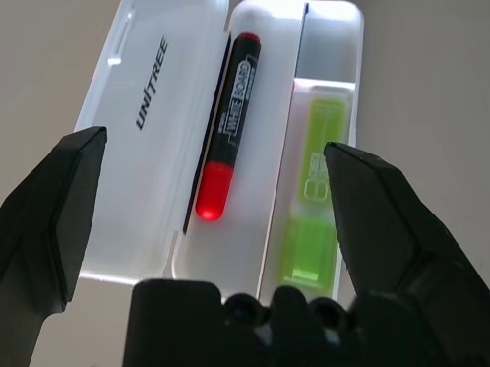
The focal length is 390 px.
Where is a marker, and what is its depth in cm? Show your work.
Position in the image: (245, 50)
Edges: (214, 124), (241, 130)
Apparent size = √((241 - 214)² + (130 - 124)²) = 28 px
Actual size ≈ 1.7 cm
Distance from the camera = focal length × actual size / apparent size = 390 × 1.7 / 28 = 23.7 cm
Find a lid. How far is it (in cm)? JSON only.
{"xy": [155, 77], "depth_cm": 21.4}
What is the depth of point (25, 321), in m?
0.076
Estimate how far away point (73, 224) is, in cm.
9.1
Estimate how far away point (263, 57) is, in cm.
26.4
